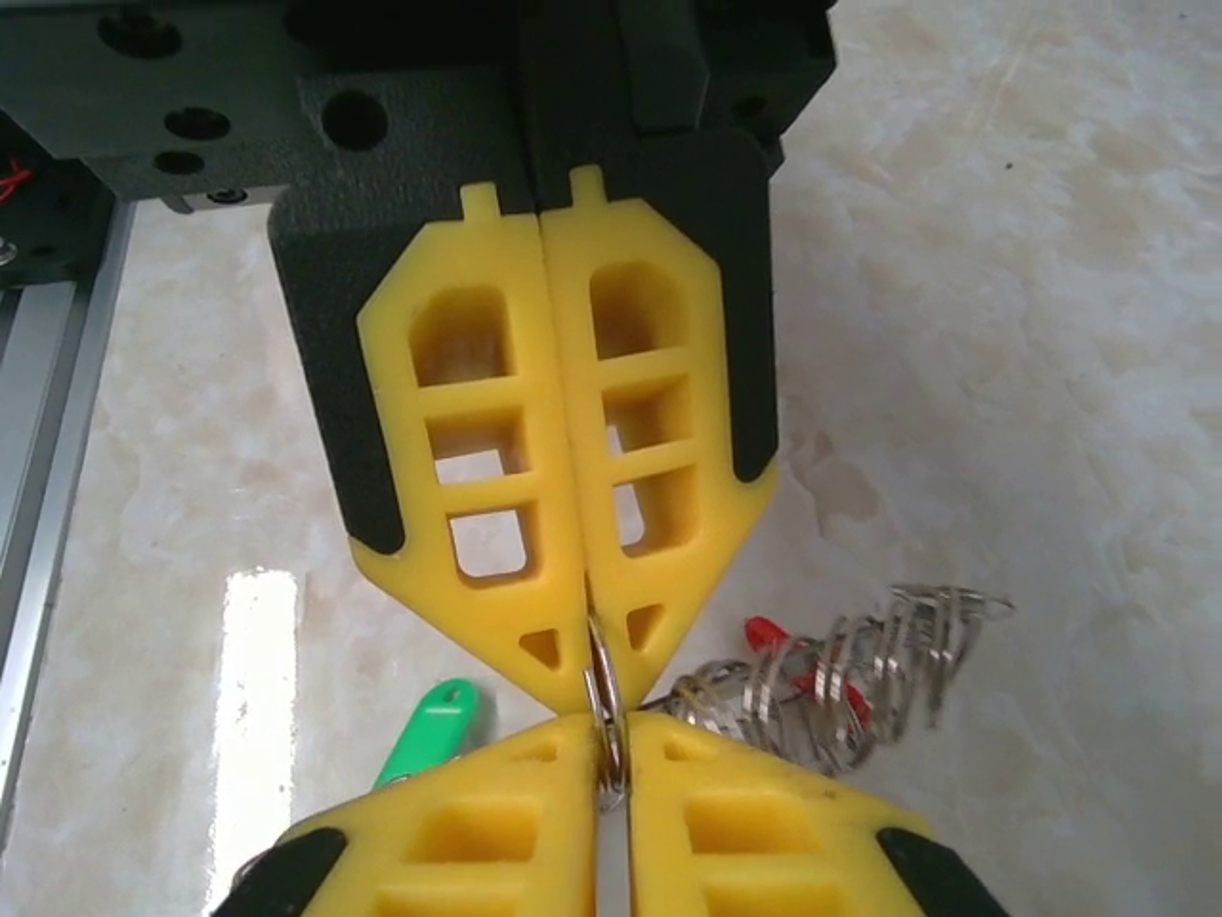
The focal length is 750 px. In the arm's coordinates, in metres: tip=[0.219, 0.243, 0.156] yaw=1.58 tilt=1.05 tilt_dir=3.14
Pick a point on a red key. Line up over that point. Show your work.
Red key: pixel (766, 633)
Spot straight below the gripper: (601, 876)
Gap right in the picture ≈ 0.055 m
Gap up in the picture ≈ 0.071 m
Picture right, in the arm's axes = (cos(yaw), sin(yaw)) = (cos(1.58), sin(1.58)) = (-0.009, 1.000)
Picture up, in the arm's axes = (-sin(yaw), cos(yaw)) = (-1.000, -0.009)
Move = gap right × picture right + gap up × picture up = 0.055 × (-0.009, 1.000) + 0.071 × (-1.000, -0.009) = (-0.071, 0.054) m
New position = tip + move = (0.219, 0.243) + (-0.071, 0.054) = (0.148, 0.297) m
Distance to move = √((-0.071)² + 0.054²) = 0.089 m
Lined up to begin with (within 0.02 m)? 0.089 ≥ 0.02, so no
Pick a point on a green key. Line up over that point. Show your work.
Green key: pixel (424, 732)
Spot straight below the gripper: (601, 876)
Gap right in the picture ≈ -0.052 m
Gap up in the picture ≈ 0.036 m
Picture right, in the arm's axes = (cos(yaw), sin(yaw)) = (cos(1.58), sin(1.58)) = (-0.009, 1.000)
Picture up, in the arm's axes = (-sin(yaw), cos(yaw)) = (-1.000, -0.009)
Move = gap right × picture right + gap up × picture up = -0.052 × (-0.009, 1.000) + 0.036 × (-1.000, -0.009) = (-0.036, -0.052) m
New position = tip + move = (0.219, 0.243) + (-0.036, -0.052) = (0.183, 0.191) m
Distance to move = √((-0.036)² + (-0.052)²) = 0.063 m
Lined up to begin with (within 0.02 m)? 0.063 ≥ 0.02, so no
